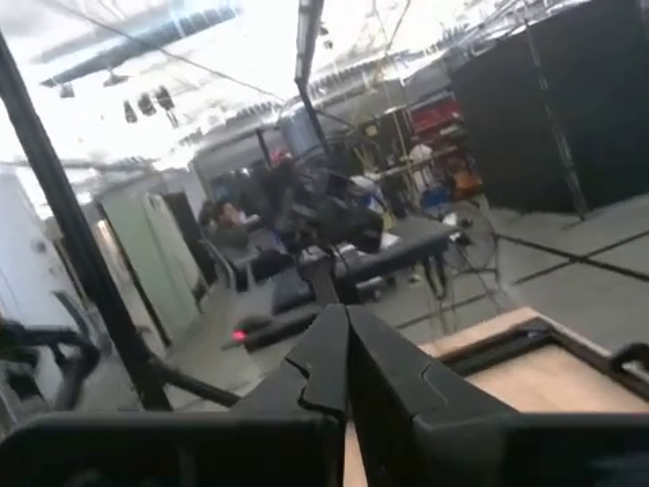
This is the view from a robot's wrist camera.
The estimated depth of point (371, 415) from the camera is 0.080 m.
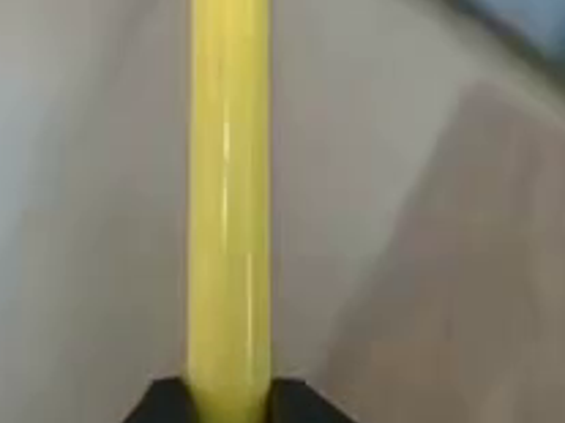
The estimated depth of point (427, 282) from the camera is 0.120 m.
